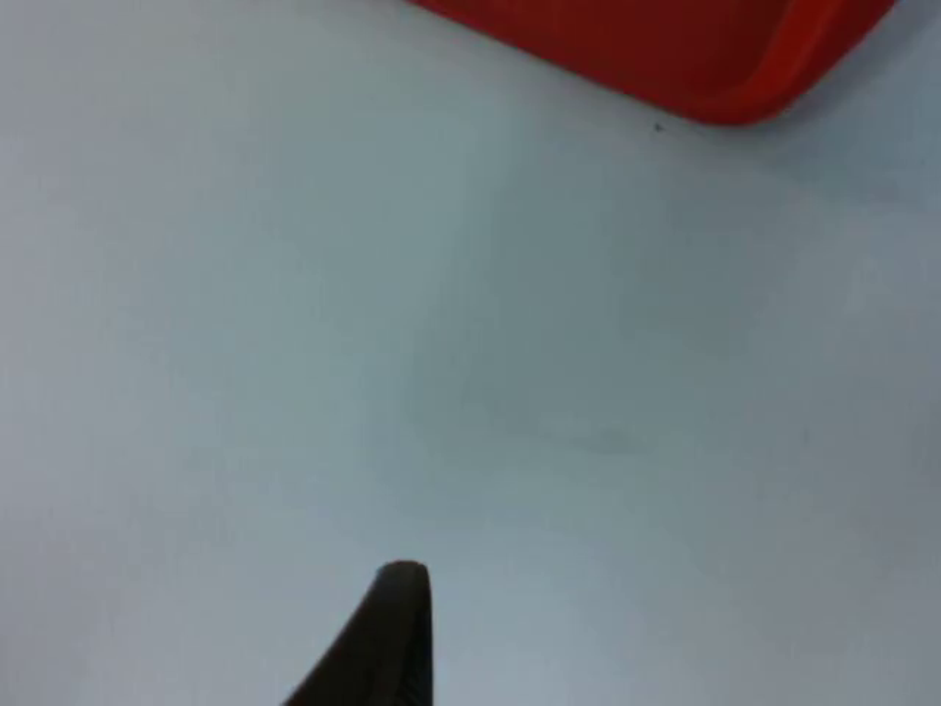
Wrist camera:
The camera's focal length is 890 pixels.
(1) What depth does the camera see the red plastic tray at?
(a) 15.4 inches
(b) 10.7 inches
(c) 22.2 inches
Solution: b
